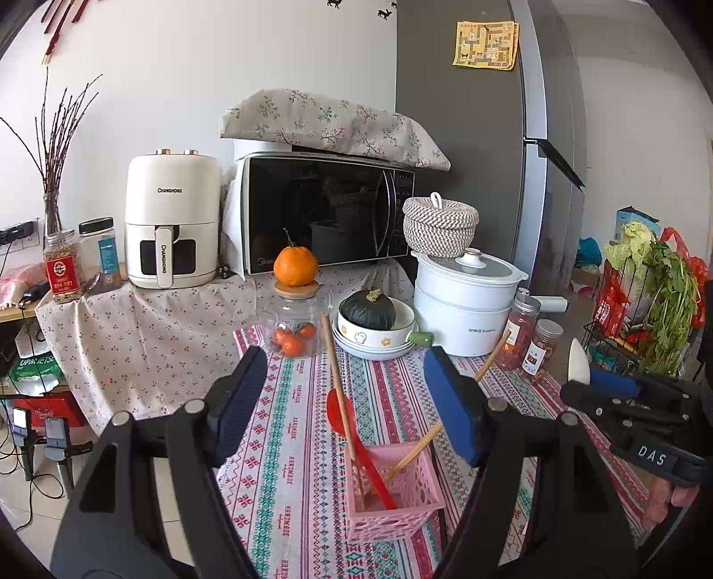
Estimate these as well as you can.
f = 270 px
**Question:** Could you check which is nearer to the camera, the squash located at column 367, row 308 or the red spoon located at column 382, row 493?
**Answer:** The closer one is the red spoon.

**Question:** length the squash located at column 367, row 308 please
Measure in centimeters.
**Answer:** around 10.2 centimeters

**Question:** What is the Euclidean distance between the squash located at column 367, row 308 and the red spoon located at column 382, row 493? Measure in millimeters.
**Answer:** approx 325 millimeters

